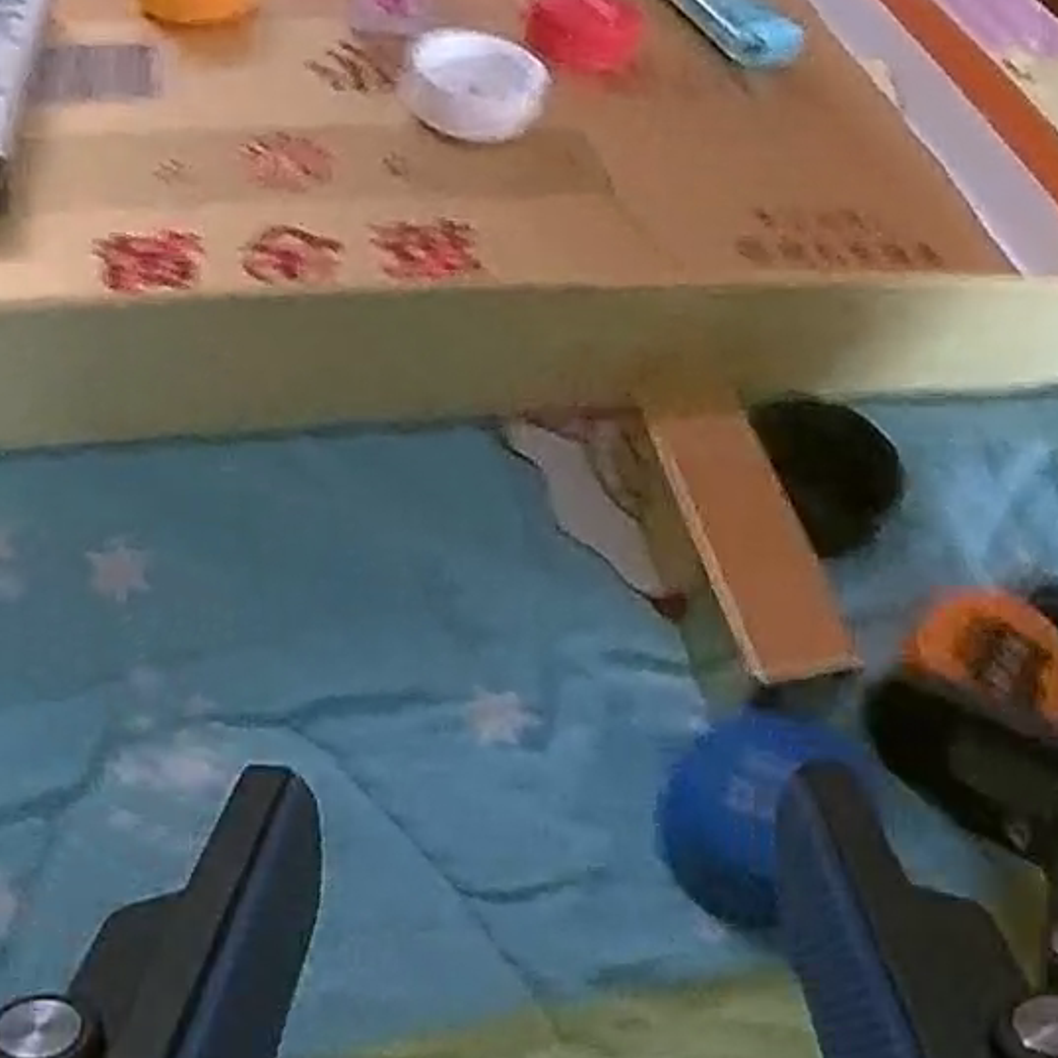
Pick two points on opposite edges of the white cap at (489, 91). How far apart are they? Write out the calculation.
Real size ≈ 3.2 cm
Endpoints: (405, 70), (544, 105)
Size in the image = √((544 - 405)² + (105 - 70)²) = 143 px
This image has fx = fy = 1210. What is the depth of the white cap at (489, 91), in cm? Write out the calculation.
Distance = focal length · real size / size in the image = 1210 · 3.2 / 143 = 27.1 cm
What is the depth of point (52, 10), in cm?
26.8
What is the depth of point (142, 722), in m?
0.16
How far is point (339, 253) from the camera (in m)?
0.23
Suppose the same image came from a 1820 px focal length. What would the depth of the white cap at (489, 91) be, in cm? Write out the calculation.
Distance = focal length · real size / size in the image = 1820 · 3.2 / 143 = 40.7 cm
